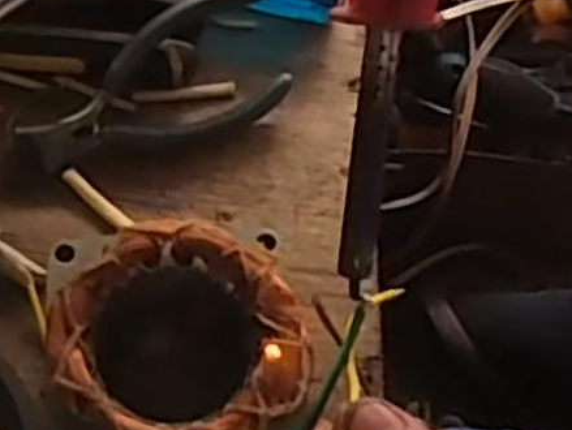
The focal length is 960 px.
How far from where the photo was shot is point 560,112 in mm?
671

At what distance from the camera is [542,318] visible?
0.643m

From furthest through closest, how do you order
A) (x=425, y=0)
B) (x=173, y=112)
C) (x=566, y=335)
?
(x=566, y=335) > (x=173, y=112) > (x=425, y=0)

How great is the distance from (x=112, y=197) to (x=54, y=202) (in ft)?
0.070

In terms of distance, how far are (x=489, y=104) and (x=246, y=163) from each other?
354 millimetres

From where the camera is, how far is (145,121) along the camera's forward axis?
365 mm

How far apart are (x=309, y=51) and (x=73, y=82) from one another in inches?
3.85

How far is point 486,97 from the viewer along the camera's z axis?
2.205ft

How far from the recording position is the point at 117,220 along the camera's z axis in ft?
1.122

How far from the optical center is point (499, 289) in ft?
2.195

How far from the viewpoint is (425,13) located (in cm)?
25.5

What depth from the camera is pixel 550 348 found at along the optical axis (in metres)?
0.637

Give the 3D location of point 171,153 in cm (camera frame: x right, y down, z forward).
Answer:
(-4.3, -2.3, 36.0)

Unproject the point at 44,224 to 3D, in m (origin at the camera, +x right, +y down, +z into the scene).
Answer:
(-0.086, 0.004, 0.342)

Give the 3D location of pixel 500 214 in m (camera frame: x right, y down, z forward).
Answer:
(0.153, -0.002, 0.714)

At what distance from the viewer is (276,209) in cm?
35.8

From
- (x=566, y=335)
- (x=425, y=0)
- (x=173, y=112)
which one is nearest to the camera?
(x=425, y=0)

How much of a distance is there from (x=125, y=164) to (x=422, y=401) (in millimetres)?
351

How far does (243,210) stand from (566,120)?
0.387m

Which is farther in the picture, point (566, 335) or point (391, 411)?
point (566, 335)

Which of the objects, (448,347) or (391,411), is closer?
(391,411)

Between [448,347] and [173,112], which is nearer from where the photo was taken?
[173,112]

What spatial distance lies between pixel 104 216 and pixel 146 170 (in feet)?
0.084
